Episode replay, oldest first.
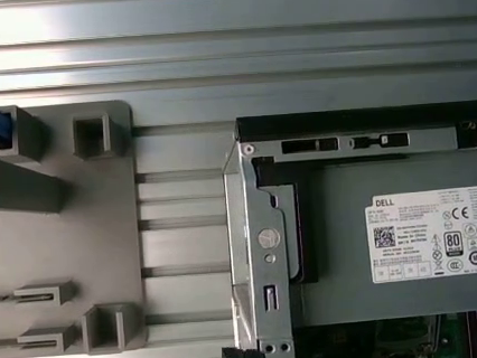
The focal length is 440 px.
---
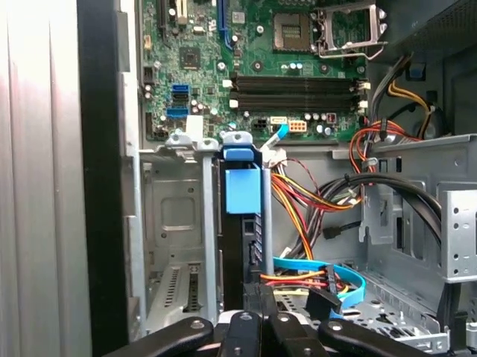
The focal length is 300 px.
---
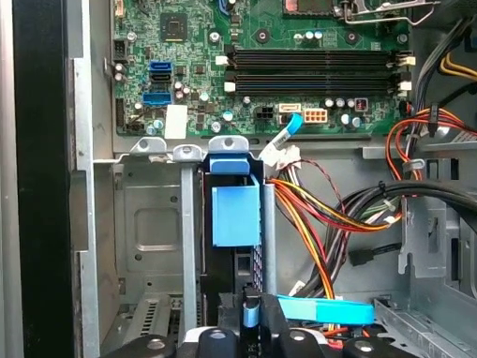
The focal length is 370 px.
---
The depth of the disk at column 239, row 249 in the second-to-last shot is 181mm.
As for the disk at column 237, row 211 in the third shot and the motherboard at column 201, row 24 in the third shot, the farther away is the motherboard.
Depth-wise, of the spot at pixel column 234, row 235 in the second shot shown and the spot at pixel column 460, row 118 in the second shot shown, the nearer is the spot at pixel column 234, row 235 in the second shot shown.
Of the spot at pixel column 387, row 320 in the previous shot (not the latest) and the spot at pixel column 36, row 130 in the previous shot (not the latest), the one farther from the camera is the spot at pixel column 36, row 130 in the previous shot (not the latest).
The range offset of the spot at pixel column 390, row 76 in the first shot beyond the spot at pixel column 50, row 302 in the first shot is 64mm.
